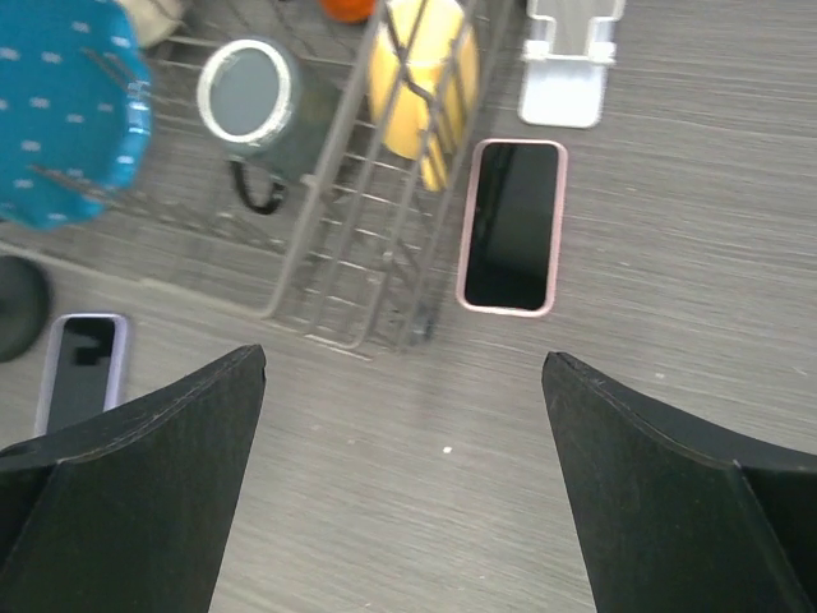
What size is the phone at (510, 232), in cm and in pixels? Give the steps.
Real size ≈ 15.2 cm
Edge pixels: (503, 313), (519, 139)
Size in pixels = √((519 - 503)² + (313 - 139)²) = 175 px
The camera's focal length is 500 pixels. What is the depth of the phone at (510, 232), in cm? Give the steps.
Depth = focal length · real size / size in pixels = 500 · 15.2 / 175 = 43.4 cm
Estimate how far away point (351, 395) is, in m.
0.423
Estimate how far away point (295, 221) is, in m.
0.467
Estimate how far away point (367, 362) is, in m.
0.427
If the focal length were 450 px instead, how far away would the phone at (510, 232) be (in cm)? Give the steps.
Depth = focal length · real size / size in pixels = 450 · 15.2 / 175 = 39.1 cm
